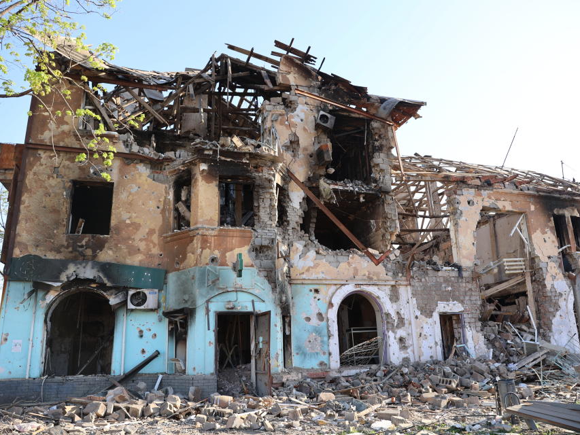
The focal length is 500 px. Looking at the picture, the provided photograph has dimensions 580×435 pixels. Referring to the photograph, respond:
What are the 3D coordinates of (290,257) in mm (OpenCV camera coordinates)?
(22, 1229, 15524)

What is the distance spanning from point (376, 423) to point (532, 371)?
27.2 ft

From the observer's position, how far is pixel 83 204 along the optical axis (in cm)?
1851

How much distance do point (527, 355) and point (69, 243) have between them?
1481cm

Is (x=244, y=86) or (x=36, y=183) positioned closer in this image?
(x=36, y=183)

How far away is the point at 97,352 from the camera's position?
1575cm

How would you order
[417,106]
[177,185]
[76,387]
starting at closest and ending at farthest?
1. [76,387]
2. [177,185]
3. [417,106]

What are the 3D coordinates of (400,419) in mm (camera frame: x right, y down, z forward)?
(2091, 3825, 9508)

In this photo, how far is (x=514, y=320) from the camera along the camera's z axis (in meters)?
18.8

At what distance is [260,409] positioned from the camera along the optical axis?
10.9 meters

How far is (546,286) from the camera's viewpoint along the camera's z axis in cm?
1852

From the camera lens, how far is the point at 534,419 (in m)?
7.73

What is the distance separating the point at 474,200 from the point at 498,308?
4.92 meters

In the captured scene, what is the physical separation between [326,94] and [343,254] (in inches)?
245

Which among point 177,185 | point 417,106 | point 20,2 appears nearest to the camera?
point 20,2

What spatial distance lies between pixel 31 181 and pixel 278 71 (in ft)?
29.1

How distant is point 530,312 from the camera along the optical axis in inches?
722

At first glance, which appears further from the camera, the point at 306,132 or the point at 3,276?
the point at 306,132

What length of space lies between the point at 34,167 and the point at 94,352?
21.8 feet

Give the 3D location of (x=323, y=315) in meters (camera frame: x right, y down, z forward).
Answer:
(1.02, 2.97, 15.30)

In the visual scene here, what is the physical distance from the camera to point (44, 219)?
47.0 ft

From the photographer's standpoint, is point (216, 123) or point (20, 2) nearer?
point (20, 2)

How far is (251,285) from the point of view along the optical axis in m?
14.2
